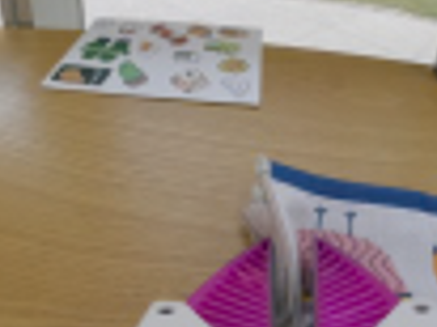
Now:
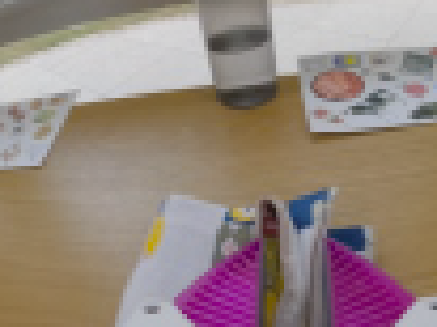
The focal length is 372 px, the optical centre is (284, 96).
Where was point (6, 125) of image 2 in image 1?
[156, 45]
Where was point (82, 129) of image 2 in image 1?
[296, 74]
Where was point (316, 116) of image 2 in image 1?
out of view
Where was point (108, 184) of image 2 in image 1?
[375, 141]
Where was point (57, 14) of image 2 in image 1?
out of view
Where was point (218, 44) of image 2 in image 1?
out of view
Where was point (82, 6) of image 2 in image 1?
out of view
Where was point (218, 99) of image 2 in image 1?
out of view
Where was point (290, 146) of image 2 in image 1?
out of view
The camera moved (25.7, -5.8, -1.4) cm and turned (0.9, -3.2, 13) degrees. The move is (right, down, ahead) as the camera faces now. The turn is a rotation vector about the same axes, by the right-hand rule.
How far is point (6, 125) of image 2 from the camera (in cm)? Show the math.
Match in image 1: (156, 45)
Lens distortion: too large to triangulate
Estimated depth: about 39.8 cm
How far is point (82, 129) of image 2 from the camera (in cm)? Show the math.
Match in image 1: (296, 74)
Lens distortion: too large to triangulate
Estimated depth: about 37.7 cm
